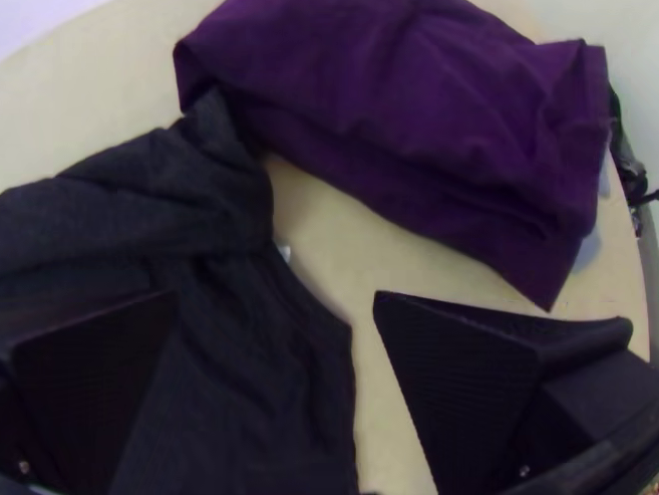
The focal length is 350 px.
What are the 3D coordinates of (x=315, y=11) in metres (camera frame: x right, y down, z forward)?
(-0.004, -0.145, 0.178)

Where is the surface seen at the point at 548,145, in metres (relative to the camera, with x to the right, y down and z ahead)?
(0.132, -0.055, 0.168)

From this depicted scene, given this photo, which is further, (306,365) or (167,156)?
(306,365)

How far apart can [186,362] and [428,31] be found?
0.284 meters

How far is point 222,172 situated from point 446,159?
5.13 inches

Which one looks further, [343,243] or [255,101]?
[343,243]

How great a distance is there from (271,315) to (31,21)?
493 mm

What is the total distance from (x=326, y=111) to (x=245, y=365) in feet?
0.557

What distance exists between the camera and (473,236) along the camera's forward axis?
0.210m

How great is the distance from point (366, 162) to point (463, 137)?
6.3cm

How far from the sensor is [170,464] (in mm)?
203

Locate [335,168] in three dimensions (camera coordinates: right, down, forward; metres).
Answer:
(0.004, -0.050, 0.215)

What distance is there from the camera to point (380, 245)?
23.7 cm

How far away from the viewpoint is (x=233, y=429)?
0.211 metres

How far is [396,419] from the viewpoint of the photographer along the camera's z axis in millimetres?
222

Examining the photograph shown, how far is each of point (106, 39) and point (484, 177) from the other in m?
0.360

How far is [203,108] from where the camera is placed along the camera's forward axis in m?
0.184

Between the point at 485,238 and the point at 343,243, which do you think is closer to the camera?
the point at 485,238

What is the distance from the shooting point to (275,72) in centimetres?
18.2

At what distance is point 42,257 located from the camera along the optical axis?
19.3 centimetres

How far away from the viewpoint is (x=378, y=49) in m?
0.189
